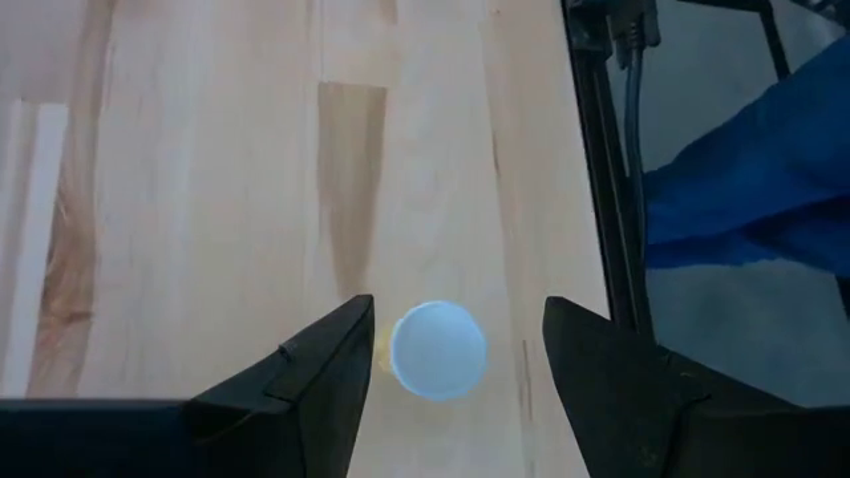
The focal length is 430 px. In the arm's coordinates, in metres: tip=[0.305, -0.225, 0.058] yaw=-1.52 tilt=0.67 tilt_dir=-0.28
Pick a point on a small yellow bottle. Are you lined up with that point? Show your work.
Small yellow bottle: pixel (432, 351)
Spot straight below the gripper: (460, 320)
Offset right in the image ≈ -0.008 m
Offset up in the image ≈ -0.008 m
Image right, in the arm's axes = (cos(yaw), sin(yaw)) = (cos(-1.52), sin(-1.52)) = (0.051, -0.999)
Image up, in the arm's axes = (-sin(yaw), cos(yaw)) = (0.999, 0.051)
Move = offset right × image right + offset up × image up = -0.008 × (0.051, -0.999) + (-0.008) × (0.999, 0.051) = (-0.008, 0.008) m
Target = tip + move = (0.305, -0.225) + (-0.008, 0.008) = (0.297, -0.217) m
Distance to move = √((-0.008)² + 0.008²) = 0.011 m
Lined up (within 0.02 m)? 0.011 < 0.02, so yes
